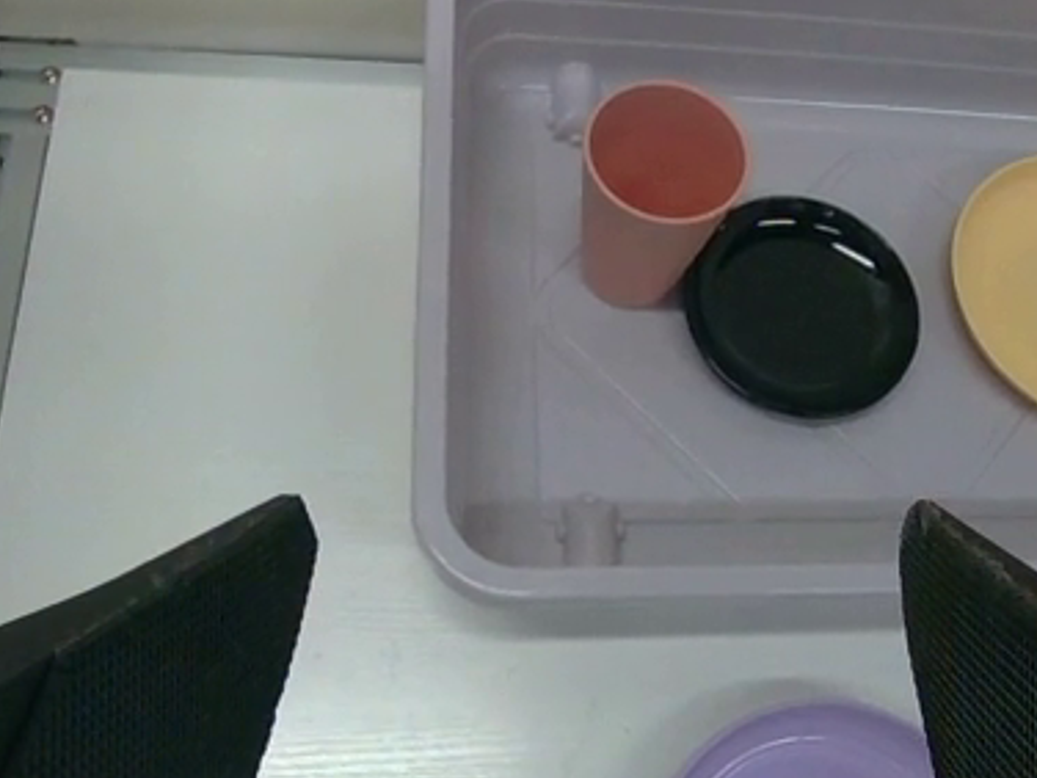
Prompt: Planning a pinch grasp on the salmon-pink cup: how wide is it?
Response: 3 in

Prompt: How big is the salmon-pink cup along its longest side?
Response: 5 in

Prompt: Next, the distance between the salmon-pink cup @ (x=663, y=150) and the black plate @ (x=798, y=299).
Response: 5 in

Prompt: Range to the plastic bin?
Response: 25 in

